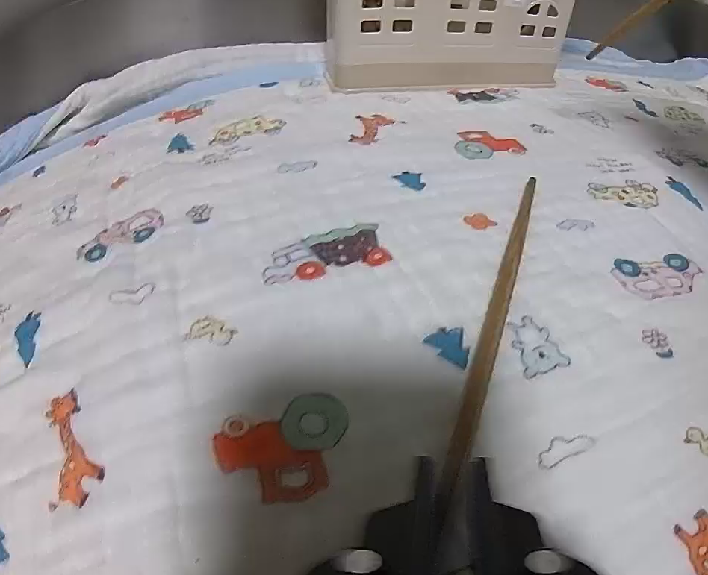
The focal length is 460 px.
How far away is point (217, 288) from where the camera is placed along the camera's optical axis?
7.39 inches

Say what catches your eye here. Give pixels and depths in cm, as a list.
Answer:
- printed cloth (148, 336): 17.3 cm
- lone chopstick (497, 321): 16.9 cm

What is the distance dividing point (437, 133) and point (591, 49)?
0.342 metres

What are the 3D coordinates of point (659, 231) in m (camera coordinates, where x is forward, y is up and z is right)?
(0.209, 0.036, 0.162)

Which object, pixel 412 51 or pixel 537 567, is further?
pixel 412 51

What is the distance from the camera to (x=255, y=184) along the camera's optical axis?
0.240m

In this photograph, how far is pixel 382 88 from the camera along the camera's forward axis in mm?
326

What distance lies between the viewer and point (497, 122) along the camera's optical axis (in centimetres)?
28.9

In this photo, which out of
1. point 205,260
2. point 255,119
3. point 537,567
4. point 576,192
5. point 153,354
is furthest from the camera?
point 255,119

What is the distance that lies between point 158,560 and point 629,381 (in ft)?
0.575

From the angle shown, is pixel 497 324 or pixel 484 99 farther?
pixel 484 99

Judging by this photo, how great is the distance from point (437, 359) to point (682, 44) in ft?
2.181

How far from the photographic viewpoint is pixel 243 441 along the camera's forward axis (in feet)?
0.458

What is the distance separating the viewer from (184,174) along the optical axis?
0.835 ft

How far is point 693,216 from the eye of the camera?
0.219 metres

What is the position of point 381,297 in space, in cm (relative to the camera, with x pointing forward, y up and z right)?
(18.0, -0.4, 1.1)

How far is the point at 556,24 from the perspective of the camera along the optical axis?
0.306 metres

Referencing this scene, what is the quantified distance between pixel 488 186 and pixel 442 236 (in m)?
0.051
